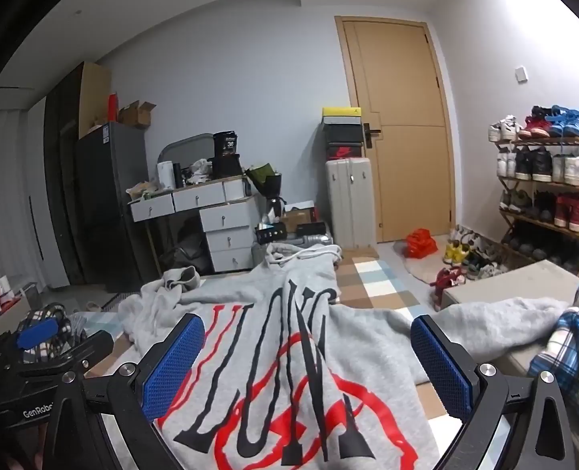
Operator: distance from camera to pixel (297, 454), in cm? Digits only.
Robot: 16.6
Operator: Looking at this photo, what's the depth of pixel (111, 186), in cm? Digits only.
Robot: 148.0
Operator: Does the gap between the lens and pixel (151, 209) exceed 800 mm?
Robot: Yes.
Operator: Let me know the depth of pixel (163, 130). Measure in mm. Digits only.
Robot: 1833
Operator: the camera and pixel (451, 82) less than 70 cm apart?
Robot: No.
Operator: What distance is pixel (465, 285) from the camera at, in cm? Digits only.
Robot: 35.5
